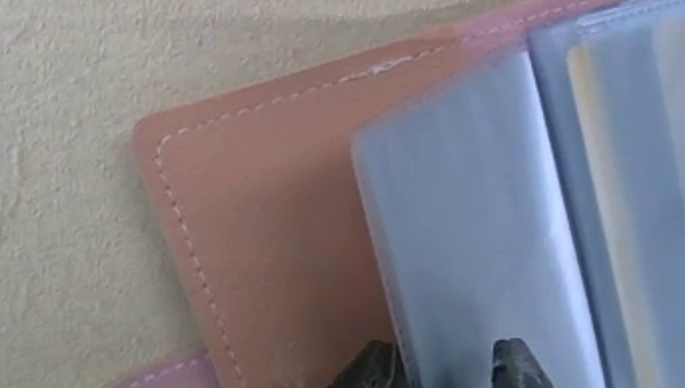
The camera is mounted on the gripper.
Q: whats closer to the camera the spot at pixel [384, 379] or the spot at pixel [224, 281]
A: the spot at pixel [384, 379]
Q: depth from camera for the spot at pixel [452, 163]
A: around 15.4 centimetres
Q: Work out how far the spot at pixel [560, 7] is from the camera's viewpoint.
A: around 16.5 centimetres
